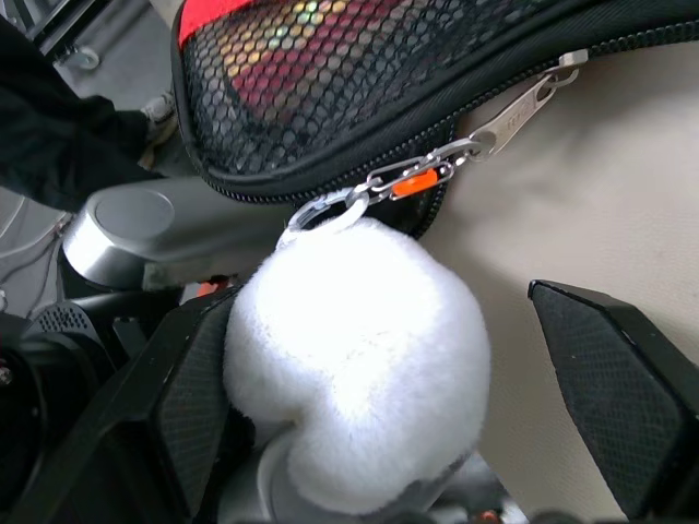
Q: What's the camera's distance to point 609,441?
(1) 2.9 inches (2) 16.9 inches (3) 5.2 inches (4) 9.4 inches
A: 1
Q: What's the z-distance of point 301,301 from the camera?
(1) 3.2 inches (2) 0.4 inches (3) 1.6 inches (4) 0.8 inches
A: 1
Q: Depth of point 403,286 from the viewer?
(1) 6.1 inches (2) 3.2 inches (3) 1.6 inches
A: 2
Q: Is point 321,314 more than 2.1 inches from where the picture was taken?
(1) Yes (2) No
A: 1
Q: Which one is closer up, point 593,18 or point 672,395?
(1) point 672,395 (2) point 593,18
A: 1
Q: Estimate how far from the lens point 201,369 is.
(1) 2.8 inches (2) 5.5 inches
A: 1
